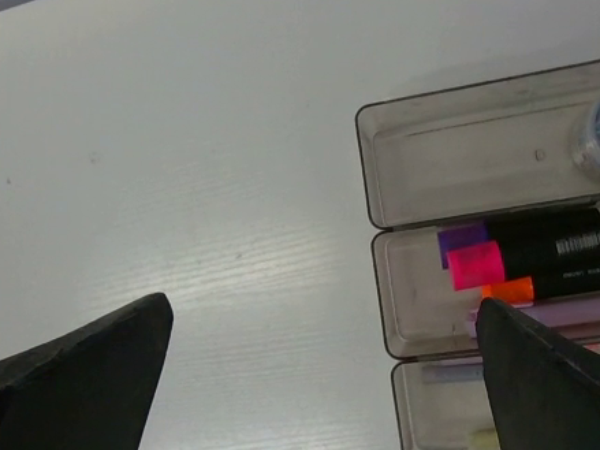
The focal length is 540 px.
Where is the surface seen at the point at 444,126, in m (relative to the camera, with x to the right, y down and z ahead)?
(0.102, -0.069, 0.373)

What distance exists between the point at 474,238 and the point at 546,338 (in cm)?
24.9

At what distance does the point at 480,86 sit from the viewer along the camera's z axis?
327 millimetres

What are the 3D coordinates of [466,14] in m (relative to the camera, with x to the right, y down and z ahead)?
(0.117, -0.147, 0.372)

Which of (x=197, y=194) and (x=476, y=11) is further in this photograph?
(x=197, y=194)

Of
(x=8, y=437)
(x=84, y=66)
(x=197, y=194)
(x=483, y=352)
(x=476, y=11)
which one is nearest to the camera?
(x=8, y=437)

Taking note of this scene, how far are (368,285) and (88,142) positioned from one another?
25.3cm

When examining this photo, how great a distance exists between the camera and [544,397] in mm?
95

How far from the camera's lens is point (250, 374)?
15.72 inches

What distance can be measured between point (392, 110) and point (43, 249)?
0.994 ft

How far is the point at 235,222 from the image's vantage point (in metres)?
0.41

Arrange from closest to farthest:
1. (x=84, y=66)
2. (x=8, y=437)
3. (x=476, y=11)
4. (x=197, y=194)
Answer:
(x=8, y=437) < (x=476, y=11) < (x=197, y=194) < (x=84, y=66)

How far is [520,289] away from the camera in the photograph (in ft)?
1.09

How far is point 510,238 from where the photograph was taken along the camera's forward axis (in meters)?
0.34

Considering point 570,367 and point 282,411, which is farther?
point 282,411

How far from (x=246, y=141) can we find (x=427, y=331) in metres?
0.19

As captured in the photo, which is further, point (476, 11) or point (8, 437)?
point (476, 11)

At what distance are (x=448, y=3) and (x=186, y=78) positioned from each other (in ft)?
0.67

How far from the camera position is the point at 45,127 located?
1.501ft

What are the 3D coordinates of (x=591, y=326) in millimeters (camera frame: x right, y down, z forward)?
(191, 66, 336)

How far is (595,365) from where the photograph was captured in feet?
0.29

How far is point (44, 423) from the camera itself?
3.59 inches

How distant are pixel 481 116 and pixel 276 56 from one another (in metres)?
0.16
